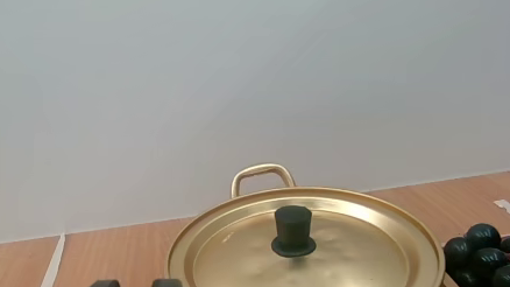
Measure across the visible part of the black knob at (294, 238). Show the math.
Real size ≈ 3.2 cm
Opposite edges: (294, 205), (294, 257)
Size in the image = 257 − 205 = 52 px
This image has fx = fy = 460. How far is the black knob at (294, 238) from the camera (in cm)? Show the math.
Depth = focal length × real size ÷ size in the image = 460 × 3.2 ÷ 52 = 28.3 cm
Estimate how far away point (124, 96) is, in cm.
45.3
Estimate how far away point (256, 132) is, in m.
0.473
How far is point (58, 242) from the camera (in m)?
0.505
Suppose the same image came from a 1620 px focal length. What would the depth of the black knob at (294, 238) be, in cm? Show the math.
Depth = focal length × real size ÷ size in the image = 1620 × 3.2 ÷ 52 = 99.7 cm
